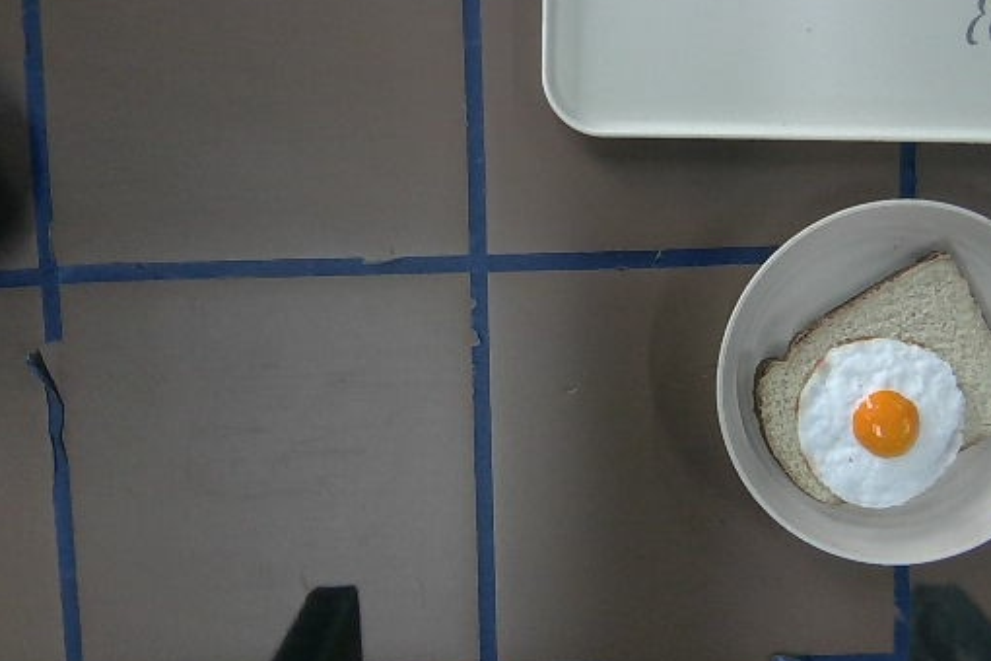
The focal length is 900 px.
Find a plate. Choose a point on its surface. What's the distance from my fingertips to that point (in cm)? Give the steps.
Where the fingertips would meet: at (627, 608), depth ~ 16.0 cm
Plate: at (844, 253), depth ~ 48.8 cm
Forward = object depth - fingertip depth = 48.8 - 16.0 = 32.8 cm
Right of the fingertips ~ 14.3 cm
Down from the fingertips ~ -7.5 cm
Straight-line distance = sqrt(forward**2 + right**2 + down**2) = sqrt(32.8**2 + 14.3**2 + (-7.5)**2) = 36.6 cm
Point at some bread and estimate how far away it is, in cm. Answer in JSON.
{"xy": [925, 306], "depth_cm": 48.6}
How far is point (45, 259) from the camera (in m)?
0.499
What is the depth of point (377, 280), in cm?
50.1
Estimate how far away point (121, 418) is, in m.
0.506
